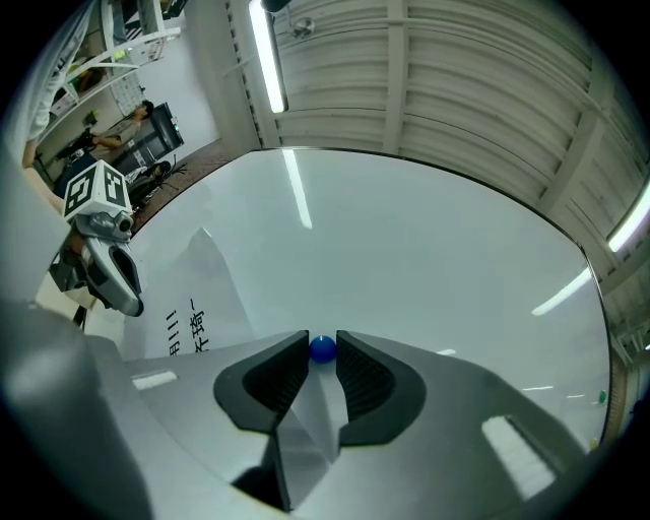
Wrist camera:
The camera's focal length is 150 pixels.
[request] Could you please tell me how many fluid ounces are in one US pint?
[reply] There are 16 US fluid ounces in one US pint.
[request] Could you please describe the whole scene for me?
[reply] A wide fisheye view shows a gripper's dark jaws closing around a small round blue object in front of a large glossy white surface. Some handwritten black characters are on the left of that surface, near another handheld device carrying a cube with black-and-white markers. Above are a pale ribbed ceiling and bright strip lights, with shelves and a person in the background at the upper left.
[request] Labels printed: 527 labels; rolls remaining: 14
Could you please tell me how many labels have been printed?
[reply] So far, 527 labels have been printed.
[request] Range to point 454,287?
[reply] 11.0 cm
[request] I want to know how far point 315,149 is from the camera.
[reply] 39.5 cm
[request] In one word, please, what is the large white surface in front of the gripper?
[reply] Whiteboard
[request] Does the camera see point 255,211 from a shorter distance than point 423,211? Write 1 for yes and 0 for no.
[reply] 0
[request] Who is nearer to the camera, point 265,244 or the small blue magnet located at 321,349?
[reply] the small blue magnet located at 321,349
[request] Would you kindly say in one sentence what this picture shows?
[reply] A gripper holds its dark jaws around a small blue round object at a shiny white surface in an indoor room with strip lights.
